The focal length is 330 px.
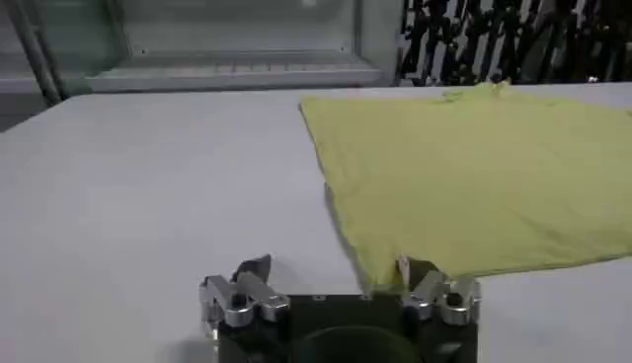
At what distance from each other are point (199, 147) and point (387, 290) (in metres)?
0.289

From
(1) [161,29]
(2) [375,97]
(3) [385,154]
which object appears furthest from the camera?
(1) [161,29]

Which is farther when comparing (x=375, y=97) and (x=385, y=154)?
(x=375, y=97)

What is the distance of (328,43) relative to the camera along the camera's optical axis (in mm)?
1340

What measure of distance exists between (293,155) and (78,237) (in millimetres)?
218

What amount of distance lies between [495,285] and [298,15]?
130.4cm

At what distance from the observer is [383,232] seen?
0.255m

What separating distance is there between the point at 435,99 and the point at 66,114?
23.95 inches

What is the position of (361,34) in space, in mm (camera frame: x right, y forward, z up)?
(176, 1270, 592)

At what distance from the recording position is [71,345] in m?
0.172

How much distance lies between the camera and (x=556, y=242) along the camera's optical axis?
0.247 m

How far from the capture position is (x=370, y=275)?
21.6 centimetres

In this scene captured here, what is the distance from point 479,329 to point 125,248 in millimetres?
241

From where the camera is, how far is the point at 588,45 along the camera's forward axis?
49.07 inches

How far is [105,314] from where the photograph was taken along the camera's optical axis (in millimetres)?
189

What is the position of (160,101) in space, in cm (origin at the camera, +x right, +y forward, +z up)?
(-27.1, 56.2, 14.6)

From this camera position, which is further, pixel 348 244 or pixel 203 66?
pixel 203 66

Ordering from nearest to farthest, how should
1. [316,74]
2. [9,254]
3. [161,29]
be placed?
[9,254]
[316,74]
[161,29]

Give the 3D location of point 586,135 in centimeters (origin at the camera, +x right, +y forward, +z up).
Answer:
(37.2, 44.7, 6.9)

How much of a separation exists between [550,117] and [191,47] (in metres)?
1.228

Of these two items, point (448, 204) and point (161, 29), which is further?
point (161, 29)

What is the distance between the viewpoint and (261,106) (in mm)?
541

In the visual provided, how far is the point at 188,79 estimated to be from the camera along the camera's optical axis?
98.8 cm
